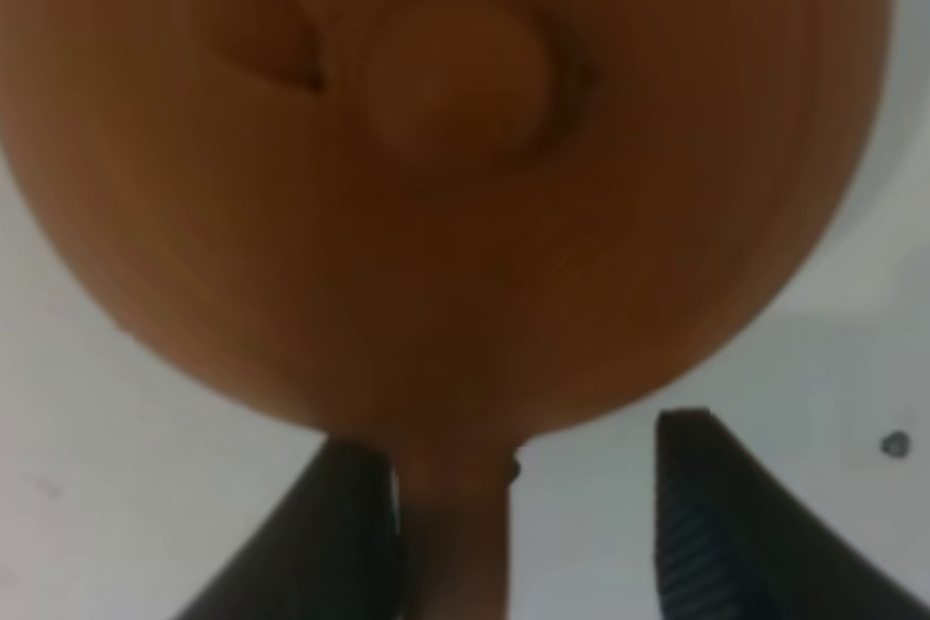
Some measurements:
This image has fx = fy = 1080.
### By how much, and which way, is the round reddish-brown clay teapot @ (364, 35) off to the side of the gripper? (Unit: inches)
Left by 0.6 in

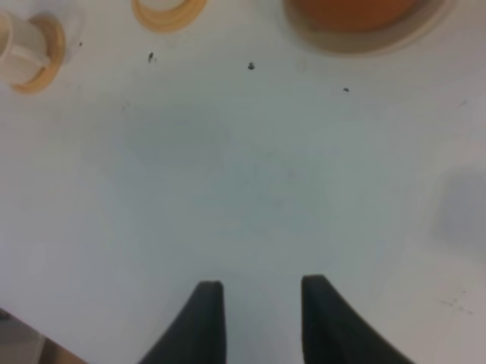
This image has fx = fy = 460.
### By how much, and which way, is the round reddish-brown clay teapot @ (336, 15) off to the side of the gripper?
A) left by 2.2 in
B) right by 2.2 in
B) right by 2.2 in

